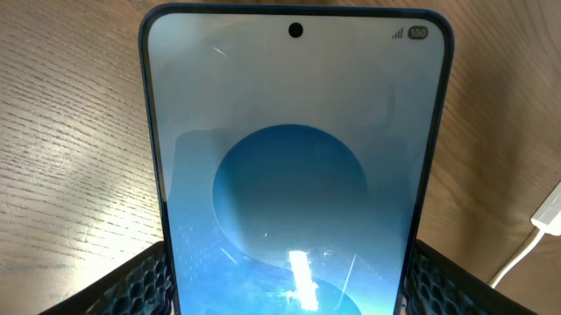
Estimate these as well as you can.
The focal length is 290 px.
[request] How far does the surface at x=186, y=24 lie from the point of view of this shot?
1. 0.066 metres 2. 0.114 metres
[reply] 1.
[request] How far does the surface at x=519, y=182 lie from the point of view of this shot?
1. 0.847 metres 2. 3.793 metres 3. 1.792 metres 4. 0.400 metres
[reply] 4.
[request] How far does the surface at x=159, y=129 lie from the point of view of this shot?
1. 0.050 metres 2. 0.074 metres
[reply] 2.
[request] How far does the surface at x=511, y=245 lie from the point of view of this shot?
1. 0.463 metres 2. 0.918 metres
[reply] 1.
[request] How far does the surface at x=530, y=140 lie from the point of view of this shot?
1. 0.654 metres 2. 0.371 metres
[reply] 2.
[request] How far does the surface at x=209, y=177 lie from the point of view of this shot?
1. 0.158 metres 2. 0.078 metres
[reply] 2.
